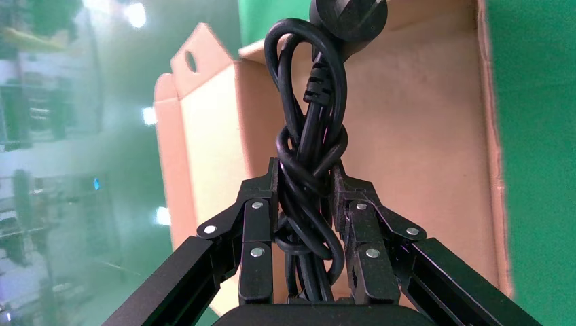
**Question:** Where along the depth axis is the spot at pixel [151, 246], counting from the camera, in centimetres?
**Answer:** 51.4

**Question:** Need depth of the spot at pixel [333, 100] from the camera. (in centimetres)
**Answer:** 13.9

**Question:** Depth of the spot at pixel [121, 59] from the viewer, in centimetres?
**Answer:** 48.5

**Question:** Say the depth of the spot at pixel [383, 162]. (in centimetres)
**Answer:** 25.8

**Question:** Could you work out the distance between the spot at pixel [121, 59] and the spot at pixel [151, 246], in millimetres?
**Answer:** 321

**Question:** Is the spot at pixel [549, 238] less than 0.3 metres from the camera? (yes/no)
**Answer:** Yes

